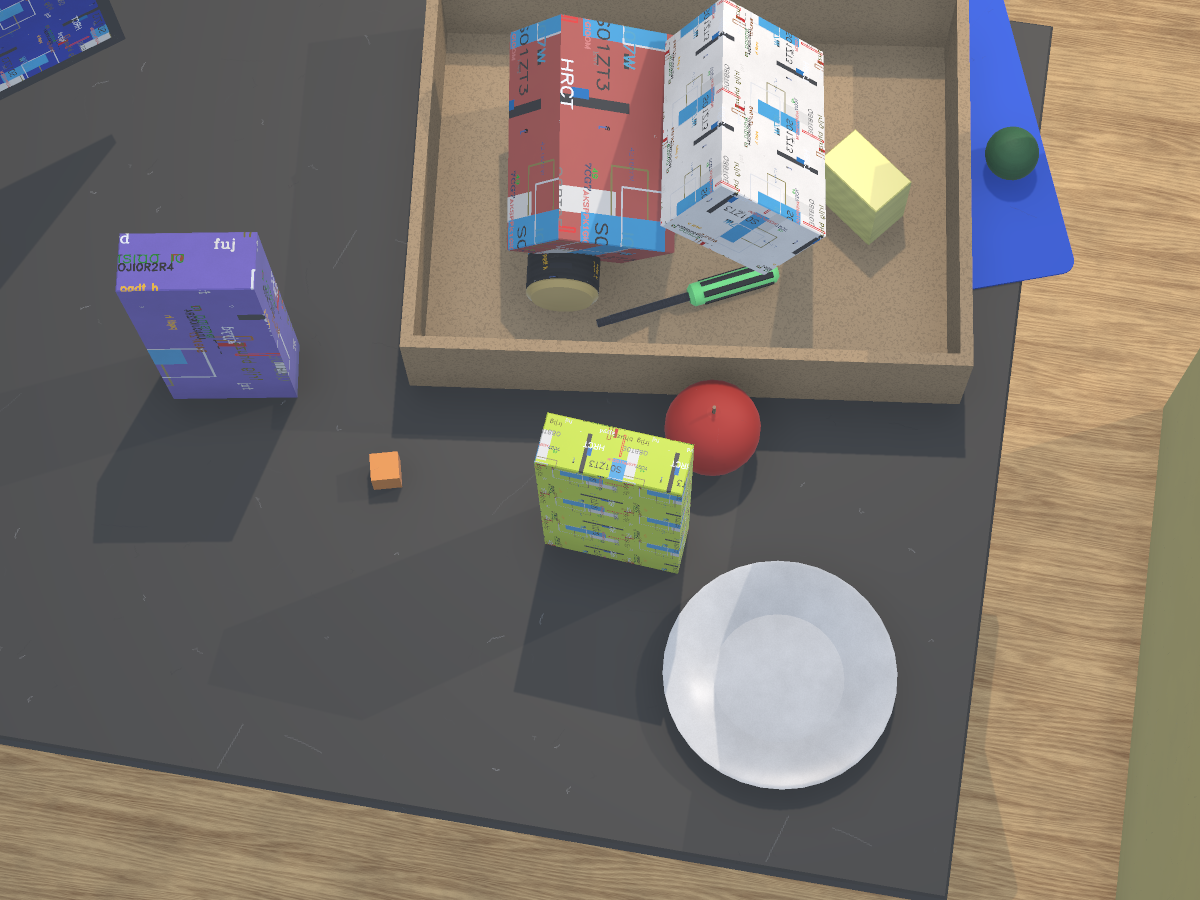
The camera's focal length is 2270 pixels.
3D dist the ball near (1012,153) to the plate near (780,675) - 0.43 m.
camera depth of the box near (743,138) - 1.54 m.
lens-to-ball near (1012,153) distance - 1.67 m.
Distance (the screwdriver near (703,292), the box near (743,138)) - 0.15 m.
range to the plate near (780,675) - 1.58 m.
